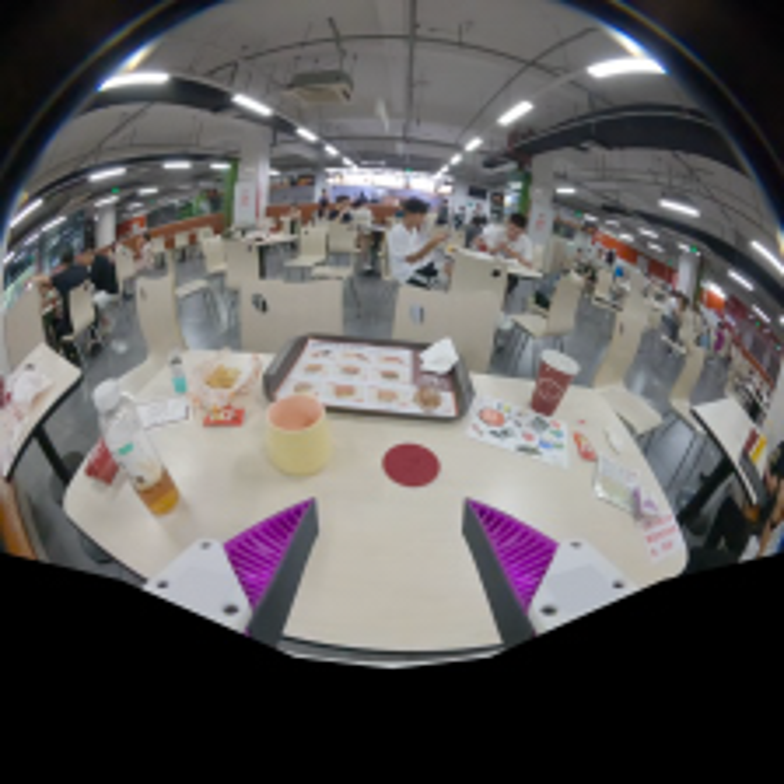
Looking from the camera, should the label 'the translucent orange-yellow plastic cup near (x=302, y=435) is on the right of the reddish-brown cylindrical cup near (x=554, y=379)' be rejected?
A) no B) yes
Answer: B) yes
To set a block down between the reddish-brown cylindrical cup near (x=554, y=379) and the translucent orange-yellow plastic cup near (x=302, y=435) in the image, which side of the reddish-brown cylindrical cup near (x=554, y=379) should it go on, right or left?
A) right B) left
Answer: B) left
